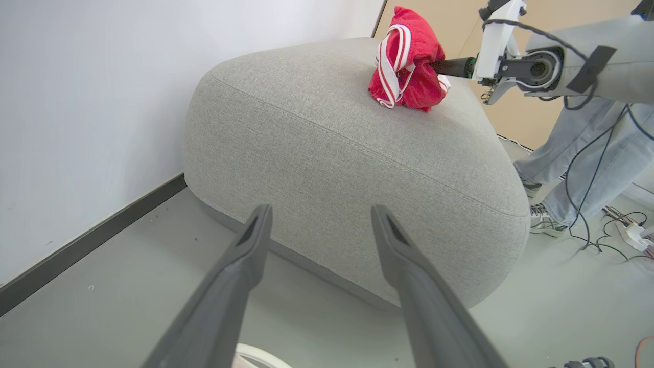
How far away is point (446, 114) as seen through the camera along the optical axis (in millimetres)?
409

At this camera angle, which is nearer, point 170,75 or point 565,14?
point 170,75

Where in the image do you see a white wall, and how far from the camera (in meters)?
(76, 102), 0.301 meters

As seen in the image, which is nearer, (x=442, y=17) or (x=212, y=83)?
(x=212, y=83)

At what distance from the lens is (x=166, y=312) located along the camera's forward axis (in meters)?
0.380

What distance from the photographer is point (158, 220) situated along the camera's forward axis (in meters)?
0.498

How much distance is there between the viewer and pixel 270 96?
1.105ft

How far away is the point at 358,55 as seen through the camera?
21.65 inches

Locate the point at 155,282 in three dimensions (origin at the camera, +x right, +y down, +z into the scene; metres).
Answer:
(-0.285, 0.180, 0.408)

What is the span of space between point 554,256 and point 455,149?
84.5 cm

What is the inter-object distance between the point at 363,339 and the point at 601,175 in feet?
3.116

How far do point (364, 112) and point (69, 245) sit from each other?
1.667 ft

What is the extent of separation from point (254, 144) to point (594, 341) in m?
0.959

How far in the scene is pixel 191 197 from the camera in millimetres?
564

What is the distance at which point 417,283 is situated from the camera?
6.8cm

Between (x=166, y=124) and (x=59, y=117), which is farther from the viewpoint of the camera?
(x=166, y=124)

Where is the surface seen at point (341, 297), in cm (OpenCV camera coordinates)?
(3.1, 24.0, 48.8)

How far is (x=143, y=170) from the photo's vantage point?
0.462m
